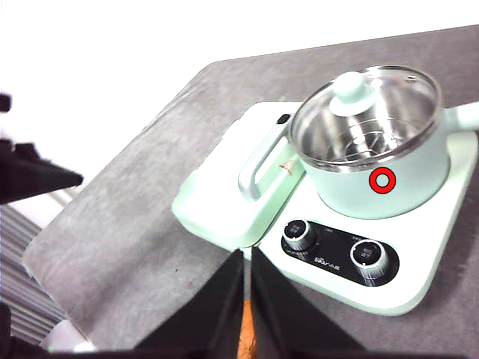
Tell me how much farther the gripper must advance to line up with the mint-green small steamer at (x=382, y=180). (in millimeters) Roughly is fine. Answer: 201
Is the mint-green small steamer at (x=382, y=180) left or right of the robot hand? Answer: right
